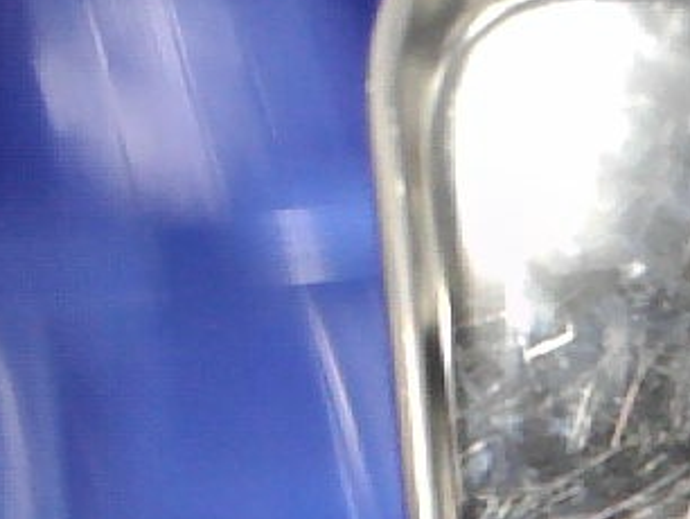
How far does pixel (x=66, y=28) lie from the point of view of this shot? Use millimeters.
About 451 millimeters.

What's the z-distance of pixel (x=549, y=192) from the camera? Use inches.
About 5.2 inches.

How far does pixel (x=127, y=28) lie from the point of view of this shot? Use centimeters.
About 45.9 centimeters.

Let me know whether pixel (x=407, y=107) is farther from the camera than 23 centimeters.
No.

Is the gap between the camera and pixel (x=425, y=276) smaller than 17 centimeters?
Yes.

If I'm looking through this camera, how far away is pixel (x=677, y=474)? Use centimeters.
About 13.3 centimeters.

